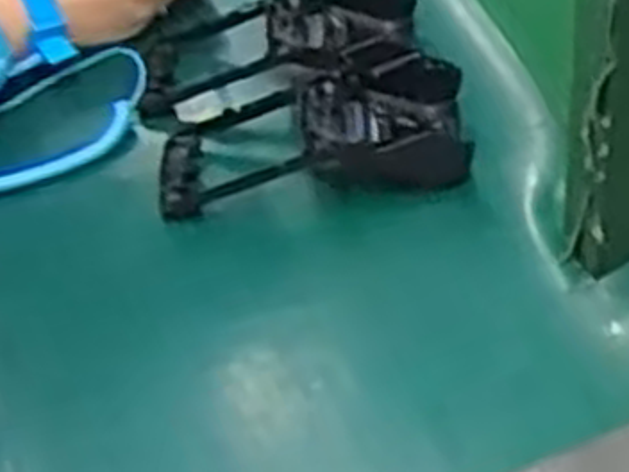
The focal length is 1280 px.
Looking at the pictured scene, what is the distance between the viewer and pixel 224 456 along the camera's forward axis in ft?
2.15

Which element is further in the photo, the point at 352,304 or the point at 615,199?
the point at 352,304

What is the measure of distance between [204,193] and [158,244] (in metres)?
0.04

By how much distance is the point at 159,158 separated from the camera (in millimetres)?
795

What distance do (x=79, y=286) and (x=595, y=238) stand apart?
29.3cm

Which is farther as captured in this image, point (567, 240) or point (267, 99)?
point (267, 99)

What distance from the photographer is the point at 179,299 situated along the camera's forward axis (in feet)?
2.38

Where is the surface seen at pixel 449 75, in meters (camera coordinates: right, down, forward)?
(0.081, -0.096, 0.770)

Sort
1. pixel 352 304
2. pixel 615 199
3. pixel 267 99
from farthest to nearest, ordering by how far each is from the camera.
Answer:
1. pixel 267 99
2. pixel 352 304
3. pixel 615 199

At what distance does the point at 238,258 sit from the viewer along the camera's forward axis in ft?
2.41

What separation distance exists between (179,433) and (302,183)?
0.16m

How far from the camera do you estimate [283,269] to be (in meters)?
0.73

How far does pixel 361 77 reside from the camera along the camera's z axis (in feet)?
2.49

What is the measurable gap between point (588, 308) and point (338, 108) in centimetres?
20.2

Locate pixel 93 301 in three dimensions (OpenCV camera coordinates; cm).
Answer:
(-12.3, 3.7, 73.3)

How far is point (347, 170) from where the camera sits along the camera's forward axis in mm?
732

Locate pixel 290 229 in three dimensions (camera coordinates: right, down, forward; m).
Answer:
(-0.014, -0.004, 0.745)

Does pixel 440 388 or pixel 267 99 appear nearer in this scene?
pixel 440 388

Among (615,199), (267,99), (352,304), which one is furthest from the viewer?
(267,99)

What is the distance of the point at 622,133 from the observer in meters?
0.59

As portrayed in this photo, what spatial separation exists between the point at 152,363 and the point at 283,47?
8.82 inches

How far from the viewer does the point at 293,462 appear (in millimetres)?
649

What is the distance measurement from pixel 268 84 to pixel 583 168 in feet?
0.81
